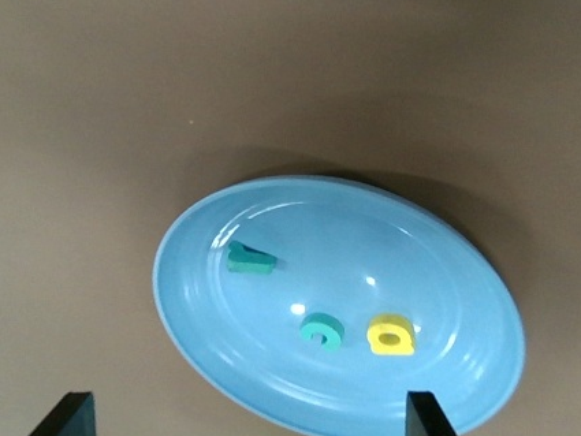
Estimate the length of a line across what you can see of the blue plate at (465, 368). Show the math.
Physical size ≈ 19.1 cm
Edges: (158, 246), (520, 376)
Size in pixels = √((520 − 158)² + (376 − 246)²) = 385 px
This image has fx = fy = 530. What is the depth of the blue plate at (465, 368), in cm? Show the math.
Distance from the camera = focal length × physical size ÷ size in pixels = 530 × 19.1 ÷ 385 = 26.3 cm
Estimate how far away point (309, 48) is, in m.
0.22
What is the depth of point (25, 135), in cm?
29.5
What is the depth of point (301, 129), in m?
0.24
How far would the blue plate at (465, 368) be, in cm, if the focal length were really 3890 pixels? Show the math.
Distance from the camera = focal length × physical size ÷ size in pixels = 3890 × 19.1 ÷ 385 = 193.0 cm
